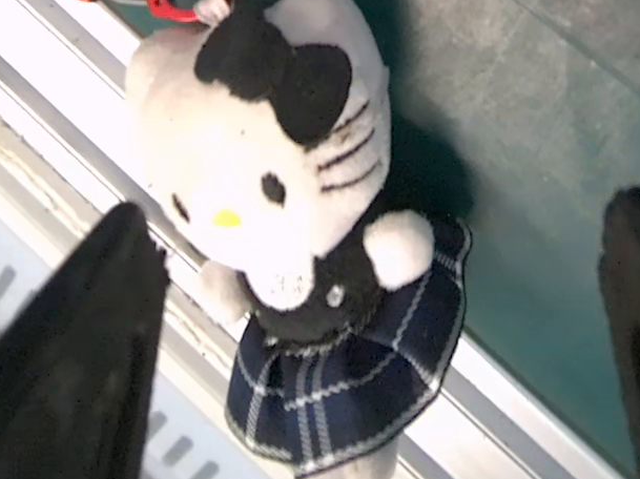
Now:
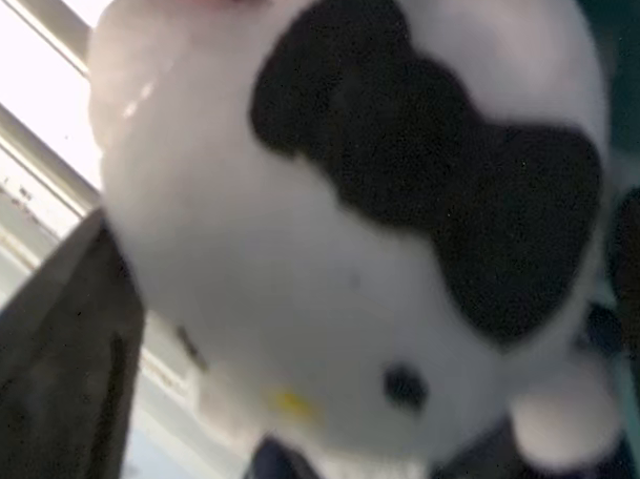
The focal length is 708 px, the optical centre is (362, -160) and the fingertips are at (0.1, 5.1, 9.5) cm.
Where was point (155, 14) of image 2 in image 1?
[157, 44]
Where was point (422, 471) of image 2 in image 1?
[310, 271]
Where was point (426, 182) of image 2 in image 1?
[262, 75]
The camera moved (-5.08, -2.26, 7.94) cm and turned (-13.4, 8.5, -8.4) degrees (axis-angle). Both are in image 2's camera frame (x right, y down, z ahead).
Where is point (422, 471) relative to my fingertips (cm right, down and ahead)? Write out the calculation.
In image 1: (310, 271)
Lens distortion: small
With the camera's turn undone = (310, 271) rotated by (13.4, -8.5, 8.4) degrees = (167, 59)
Shift in y = 59 - 471 = -412 px
Pixels from centre = 59 - (-160) = 219 px
Depth = (focal length * move down - pixels from centre * move ahead) / shift = (708 * (-2.26) - 219 * 7.94) / (-412) = (-1600.08 - 1738.86) / (-412) = -3338.94 / (-412) = 8.1 cm
Right of the camera ≈ 0.7 cm
Down from the camera ≈ 6.8 cm
Offset = (right, down, depth) - fingertips = (0.7, 6.8, 8.1) - (0.1, 5.1, 9.5) = (0.6, 1.7, -1.4) cm
Is that point where the fingertips would close? yes
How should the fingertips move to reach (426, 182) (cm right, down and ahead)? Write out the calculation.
In image 1: (262, 75)
Lens distortion: small
With the camera's turn undone = (262, 75) rotated by (13.4, -8.5, 8.4) degrees = (138, -118)
Shift in y = -118 - 182 = -300 px
Pixels from centre = -118 - (-160) = 42 px
Depth = (focal length * move down - pixels from centre * move ahead) / shift = (708 * (-2.26) - 42 * 7.94) / (-300) = (-1600.08 - 333.48) / (-300) = -1933.56 / (-300) = 6.4 cm
Right of the camera ≈ 0.6 cm
Down from the camera ≈ 2.9 cm
Offset = (right, down, depth) - fingertips = (0.6, 2.9, 6.4) - (0.1, 5.1, 9.5) = (0.5, -2.2, -3.1) cm
Is that point where the fingertips would close? no
